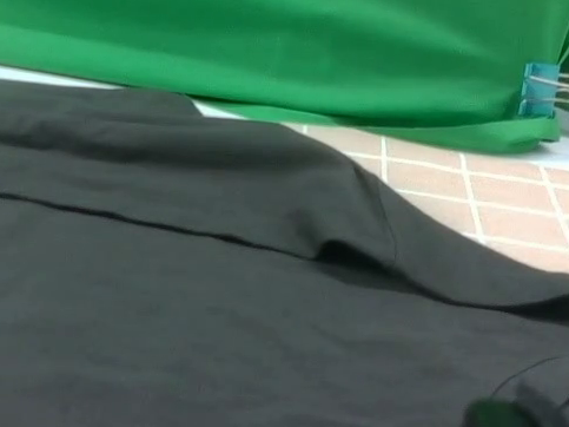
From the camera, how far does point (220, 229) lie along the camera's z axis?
50.7 cm

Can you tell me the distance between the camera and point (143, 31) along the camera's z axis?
26.13 inches

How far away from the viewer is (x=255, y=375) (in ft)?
1.358

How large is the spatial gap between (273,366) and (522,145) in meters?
0.291

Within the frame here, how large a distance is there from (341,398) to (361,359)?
0.092 ft

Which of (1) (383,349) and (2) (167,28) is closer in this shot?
(1) (383,349)

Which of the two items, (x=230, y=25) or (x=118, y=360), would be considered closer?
(x=118, y=360)

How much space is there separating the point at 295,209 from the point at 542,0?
0.225m

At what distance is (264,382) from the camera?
1.346 ft

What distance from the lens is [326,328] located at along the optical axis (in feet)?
1.473

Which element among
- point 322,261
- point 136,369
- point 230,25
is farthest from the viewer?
point 230,25

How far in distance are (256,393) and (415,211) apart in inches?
6.61

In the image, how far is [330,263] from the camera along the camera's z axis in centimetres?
49.5

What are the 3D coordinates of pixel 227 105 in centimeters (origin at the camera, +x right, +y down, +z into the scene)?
(-3.5, -6.7, 65.7)

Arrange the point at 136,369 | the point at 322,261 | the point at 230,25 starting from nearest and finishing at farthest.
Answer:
the point at 136,369 < the point at 322,261 < the point at 230,25

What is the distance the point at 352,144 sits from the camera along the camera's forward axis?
0.624m

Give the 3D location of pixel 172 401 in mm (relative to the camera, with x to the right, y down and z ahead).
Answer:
(-41, 69, 392)

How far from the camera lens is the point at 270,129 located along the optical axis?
1.872 feet

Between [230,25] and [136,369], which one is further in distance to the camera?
[230,25]

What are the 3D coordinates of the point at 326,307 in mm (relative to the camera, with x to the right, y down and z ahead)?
(18, 40, 462)

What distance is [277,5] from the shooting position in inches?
25.46

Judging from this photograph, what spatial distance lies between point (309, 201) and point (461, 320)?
0.337 ft

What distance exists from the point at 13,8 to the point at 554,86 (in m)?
0.339
